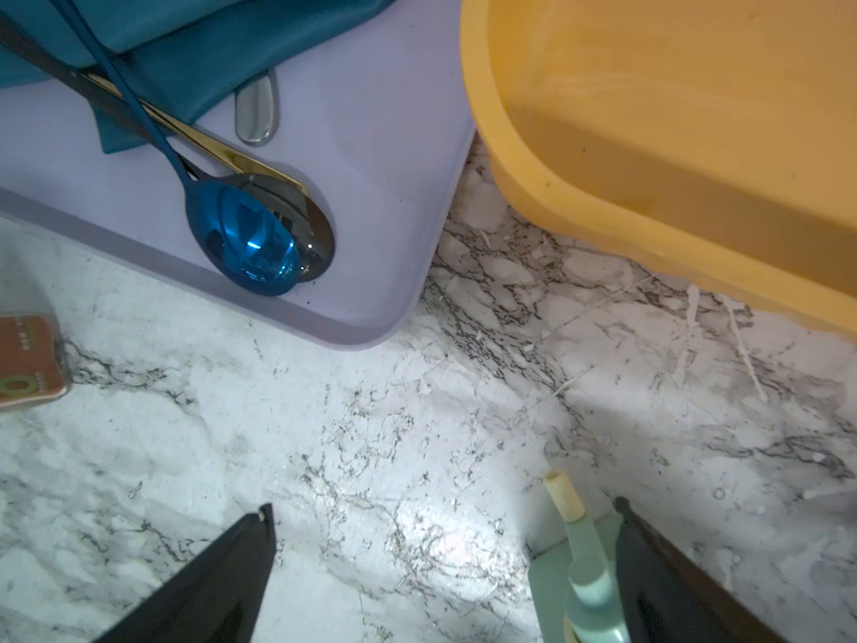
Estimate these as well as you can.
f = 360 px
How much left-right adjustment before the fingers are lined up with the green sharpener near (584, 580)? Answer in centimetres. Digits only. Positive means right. +4.9
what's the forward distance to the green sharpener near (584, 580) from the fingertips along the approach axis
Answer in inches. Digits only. 0.3
